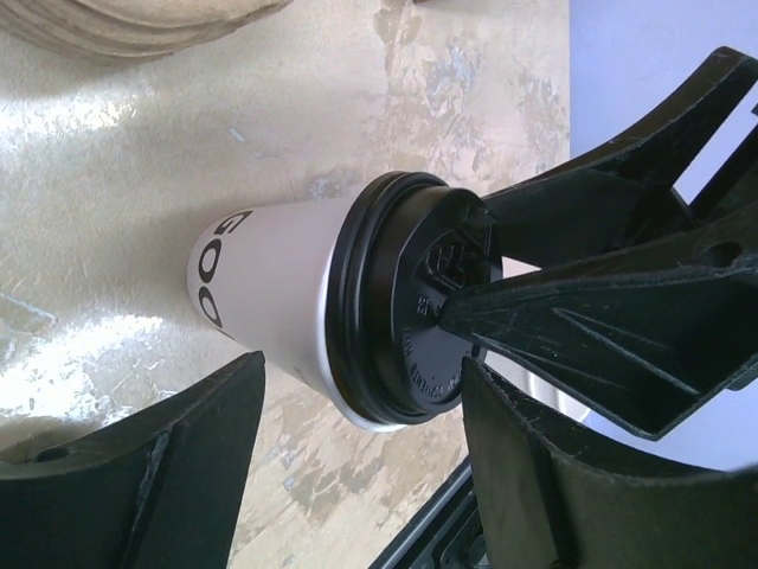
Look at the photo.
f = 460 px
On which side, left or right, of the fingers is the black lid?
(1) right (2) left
1
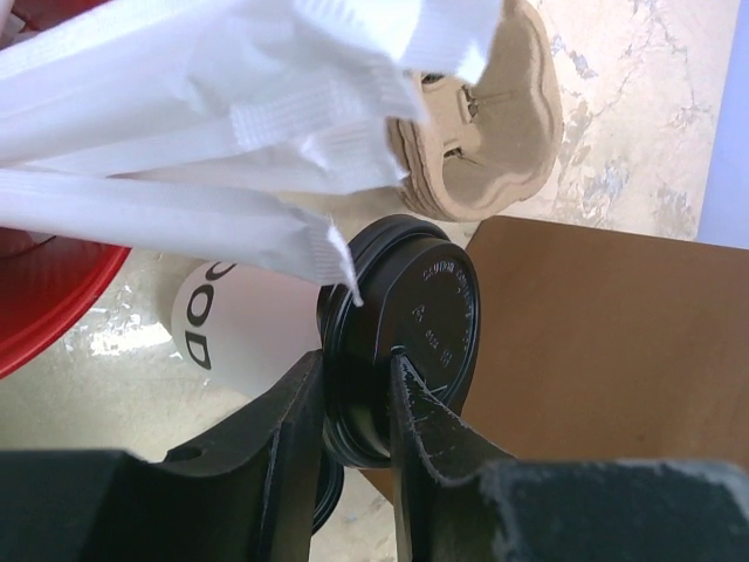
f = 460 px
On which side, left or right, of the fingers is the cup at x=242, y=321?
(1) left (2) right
1
